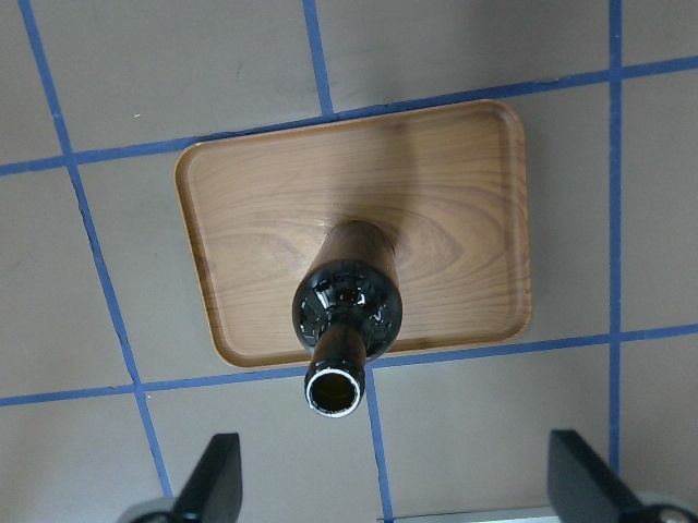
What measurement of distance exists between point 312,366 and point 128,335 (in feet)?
1.098

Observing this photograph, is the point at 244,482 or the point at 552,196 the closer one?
the point at 552,196

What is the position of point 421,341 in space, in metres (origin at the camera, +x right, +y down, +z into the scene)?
(0.069, 0.078, 0.502)

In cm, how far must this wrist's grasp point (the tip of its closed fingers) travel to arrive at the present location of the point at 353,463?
41.8

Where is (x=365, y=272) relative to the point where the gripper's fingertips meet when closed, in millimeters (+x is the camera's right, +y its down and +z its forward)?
(-4, -52, 158)

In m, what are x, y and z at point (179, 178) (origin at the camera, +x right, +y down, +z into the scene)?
(-0.159, -0.079, 0.468)

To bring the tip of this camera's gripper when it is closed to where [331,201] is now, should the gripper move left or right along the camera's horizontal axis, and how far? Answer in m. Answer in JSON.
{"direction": "left", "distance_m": 0.032}

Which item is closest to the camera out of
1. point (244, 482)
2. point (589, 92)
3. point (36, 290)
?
point (589, 92)

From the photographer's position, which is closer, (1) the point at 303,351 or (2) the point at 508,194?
(2) the point at 508,194

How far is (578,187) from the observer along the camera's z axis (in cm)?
45.5

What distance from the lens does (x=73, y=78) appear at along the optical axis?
452 millimetres

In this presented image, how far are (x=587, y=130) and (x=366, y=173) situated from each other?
0.642 ft

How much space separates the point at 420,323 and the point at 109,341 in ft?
1.046

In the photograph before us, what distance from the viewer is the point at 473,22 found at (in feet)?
1.386

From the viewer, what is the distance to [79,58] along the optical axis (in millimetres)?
447

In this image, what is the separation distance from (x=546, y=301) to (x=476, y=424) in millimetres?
149

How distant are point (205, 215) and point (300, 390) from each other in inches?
7.99

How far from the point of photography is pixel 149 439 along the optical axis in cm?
55.1

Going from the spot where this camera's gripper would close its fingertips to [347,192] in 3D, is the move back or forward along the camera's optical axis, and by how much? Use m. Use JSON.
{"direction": "forward", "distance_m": 0.306}

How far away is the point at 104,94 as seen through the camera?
45.4cm

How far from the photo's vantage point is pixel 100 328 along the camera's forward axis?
1.698 feet

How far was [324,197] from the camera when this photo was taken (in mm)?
468

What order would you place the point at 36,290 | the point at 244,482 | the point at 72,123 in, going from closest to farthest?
the point at 72,123, the point at 36,290, the point at 244,482

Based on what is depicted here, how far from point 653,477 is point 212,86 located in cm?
59.2

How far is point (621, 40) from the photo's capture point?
0.420 m

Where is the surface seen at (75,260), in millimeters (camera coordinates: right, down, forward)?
(-272, -3, 499)
